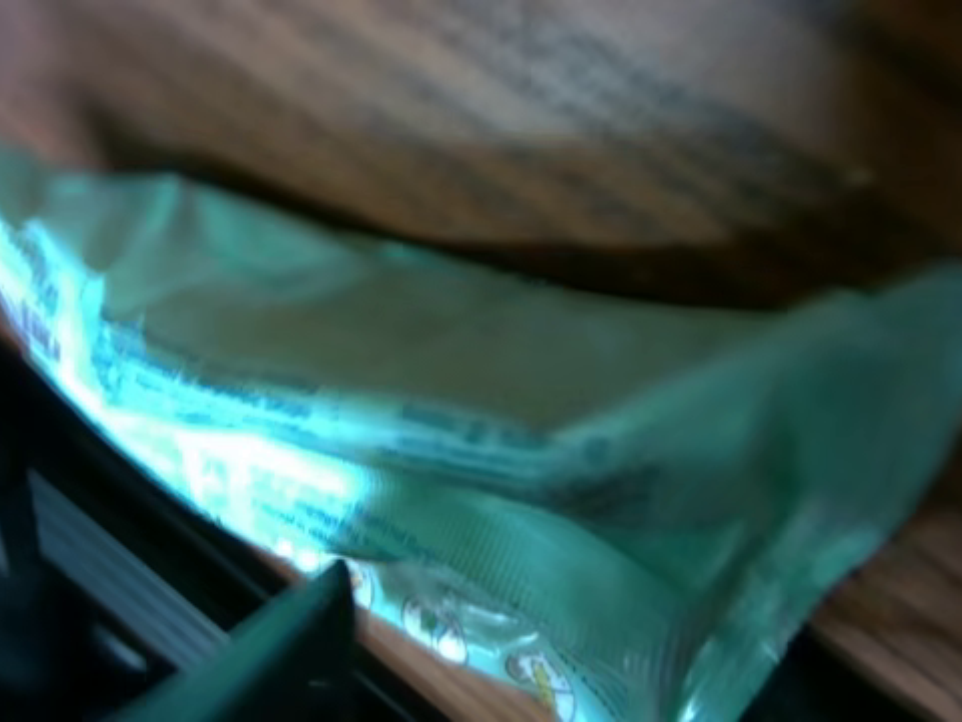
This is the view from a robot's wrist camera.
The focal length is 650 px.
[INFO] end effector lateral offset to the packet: 0.008 metres right
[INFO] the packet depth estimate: 0.068 metres
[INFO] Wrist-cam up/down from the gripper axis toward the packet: up
